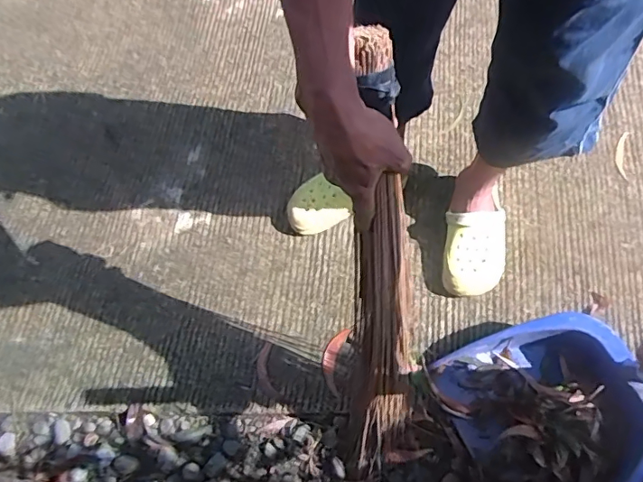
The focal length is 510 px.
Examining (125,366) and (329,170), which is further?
(125,366)

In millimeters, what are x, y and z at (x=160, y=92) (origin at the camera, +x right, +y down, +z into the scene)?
(-356, -336, 1203)

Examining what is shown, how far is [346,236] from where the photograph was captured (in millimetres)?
971

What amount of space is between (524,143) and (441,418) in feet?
1.49

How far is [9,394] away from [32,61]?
0.78 m

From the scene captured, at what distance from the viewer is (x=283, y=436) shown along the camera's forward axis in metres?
0.85

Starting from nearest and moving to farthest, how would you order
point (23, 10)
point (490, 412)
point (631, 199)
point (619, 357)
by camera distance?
point (619, 357), point (490, 412), point (631, 199), point (23, 10)

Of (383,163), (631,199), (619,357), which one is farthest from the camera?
(631,199)

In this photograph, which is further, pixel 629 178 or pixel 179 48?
pixel 179 48

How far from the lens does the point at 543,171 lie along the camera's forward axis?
0.97 meters

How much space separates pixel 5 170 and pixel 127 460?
2.273 feet

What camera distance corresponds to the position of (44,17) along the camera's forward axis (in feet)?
4.42

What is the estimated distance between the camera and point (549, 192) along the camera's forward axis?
0.95 metres

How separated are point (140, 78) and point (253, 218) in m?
0.48

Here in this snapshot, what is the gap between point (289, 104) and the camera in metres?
1.12

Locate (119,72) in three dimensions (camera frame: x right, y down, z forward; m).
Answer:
(-0.460, -0.391, 1.246)

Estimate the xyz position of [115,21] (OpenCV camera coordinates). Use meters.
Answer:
(-0.499, -0.542, 1.324)

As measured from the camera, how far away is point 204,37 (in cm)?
125.2

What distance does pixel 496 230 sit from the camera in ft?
2.92

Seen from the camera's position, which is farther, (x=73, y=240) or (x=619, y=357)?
(x=73, y=240)

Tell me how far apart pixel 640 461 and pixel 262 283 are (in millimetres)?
671

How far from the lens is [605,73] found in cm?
57.0

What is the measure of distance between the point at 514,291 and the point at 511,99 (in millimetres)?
366
